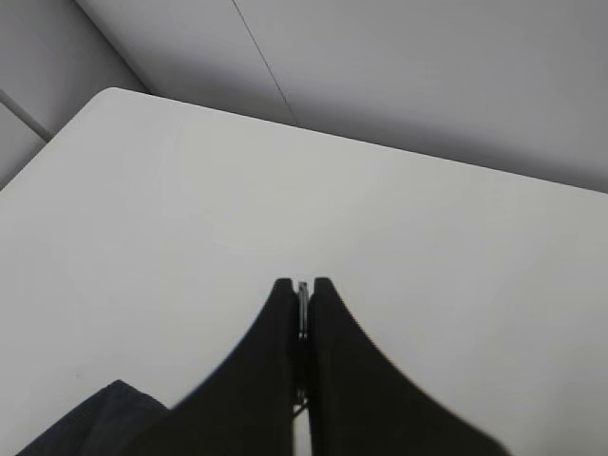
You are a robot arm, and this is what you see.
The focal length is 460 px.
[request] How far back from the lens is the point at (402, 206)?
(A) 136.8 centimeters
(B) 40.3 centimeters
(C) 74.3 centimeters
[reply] B
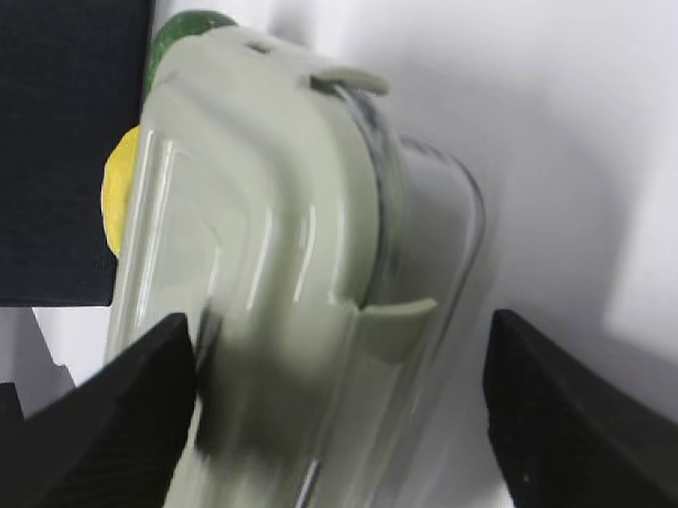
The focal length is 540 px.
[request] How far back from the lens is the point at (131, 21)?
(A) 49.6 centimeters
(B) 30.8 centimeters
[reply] B
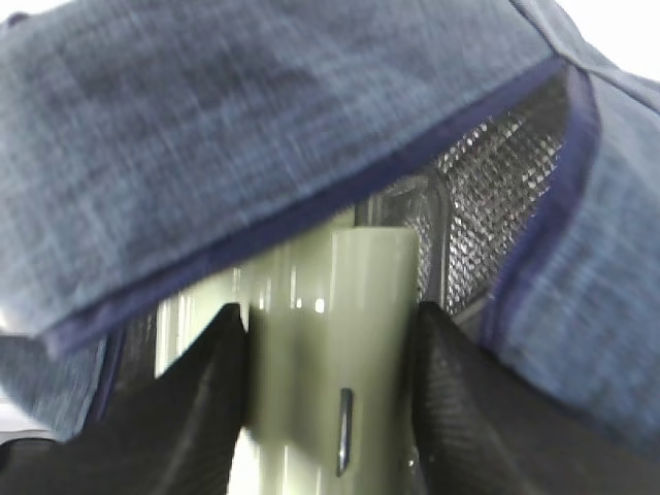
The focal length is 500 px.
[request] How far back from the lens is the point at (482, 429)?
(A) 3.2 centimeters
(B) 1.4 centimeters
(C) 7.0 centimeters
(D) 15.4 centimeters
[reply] C
